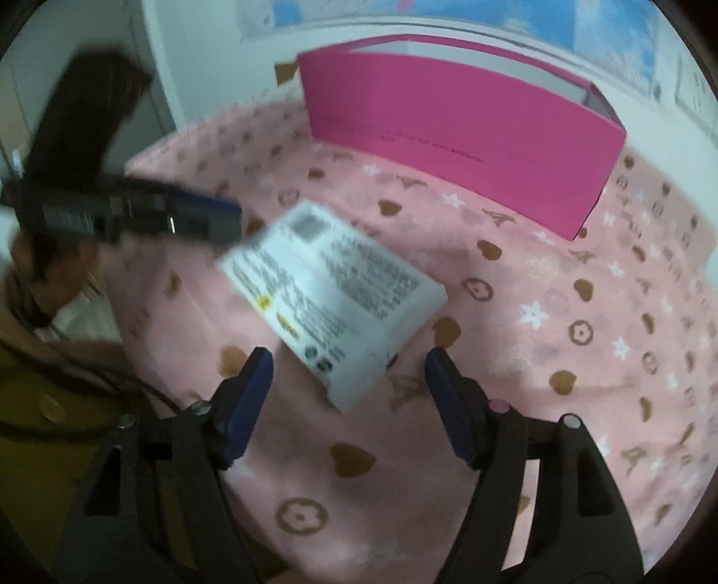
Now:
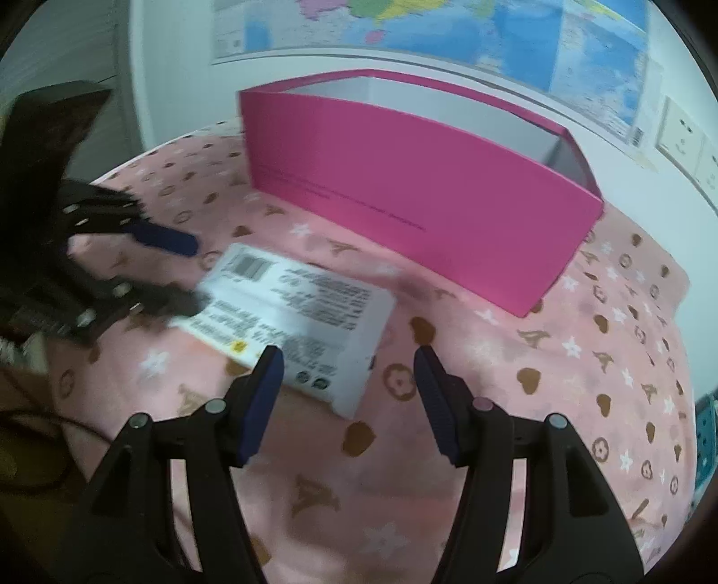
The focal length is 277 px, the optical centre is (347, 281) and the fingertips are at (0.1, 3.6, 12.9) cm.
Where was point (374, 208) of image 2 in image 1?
[437, 145]
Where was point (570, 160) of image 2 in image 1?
[598, 107]
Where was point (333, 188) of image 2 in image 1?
[395, 131]
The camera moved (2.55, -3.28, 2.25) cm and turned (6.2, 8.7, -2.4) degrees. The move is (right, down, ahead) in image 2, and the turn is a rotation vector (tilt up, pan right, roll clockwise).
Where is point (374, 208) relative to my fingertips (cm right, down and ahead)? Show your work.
Same point in image 1: (437, 145)
Lens distortion: too large to triangulate
Depth ~ 19.5 cm
Right of the camera ~ 1.9 cm
Down from the camera ~ -5.3 cm
Offset = (right, down, depth) - fingertips = (1.9, -5.3, 19.5) - (0.1, 3.6, 12.9) = (1.8, -8.9, 6.6) cm
Is that point where the fingertips would close? no
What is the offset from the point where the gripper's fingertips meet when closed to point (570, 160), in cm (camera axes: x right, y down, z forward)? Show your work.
Same point in image 1: (598, 107)
Lens distortion: too large to triangulate
Depth ~ 17.9 cm
Right of the camera ~ 21.1 cm
Down from the camera ~ -11.5 cm
Offset = (right, down, depth) - fingertips = (21.1, -11.5, 17.9) - (0.1, 3.6, 12.9) = (21.0, -15.1, 5.0) cm
Is that point where the fingertips would close? no
